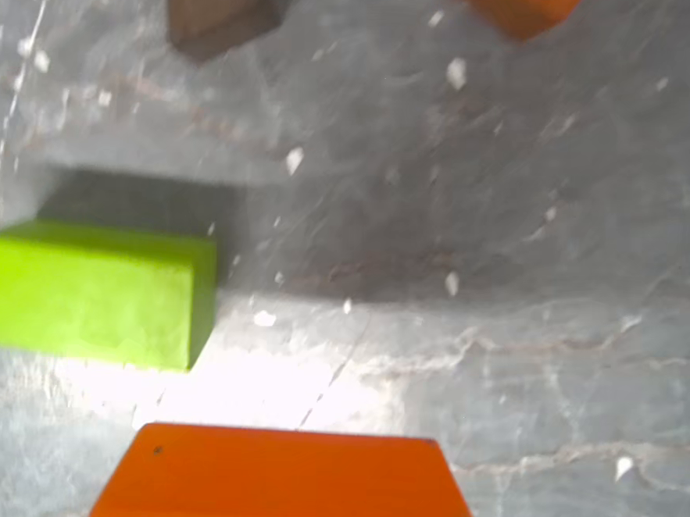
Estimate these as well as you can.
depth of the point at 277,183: 16cm.
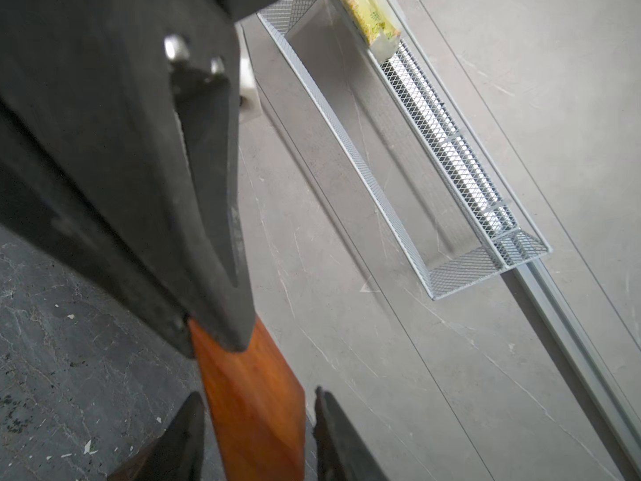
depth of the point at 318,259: 55cm.
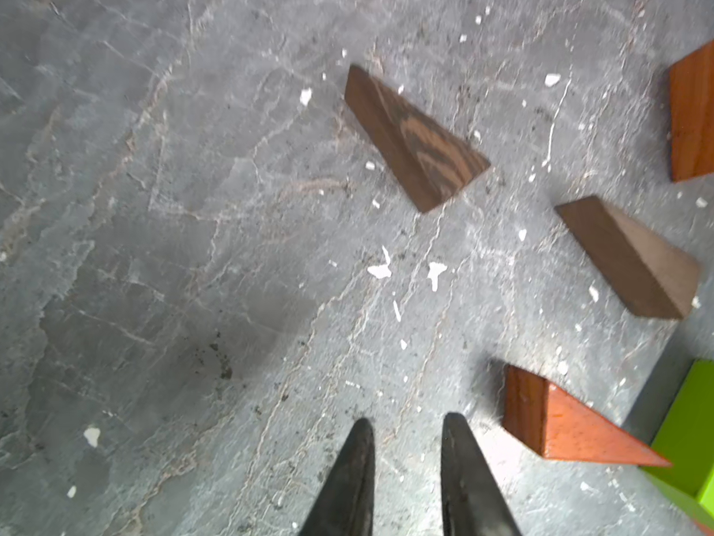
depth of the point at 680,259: 15cm.
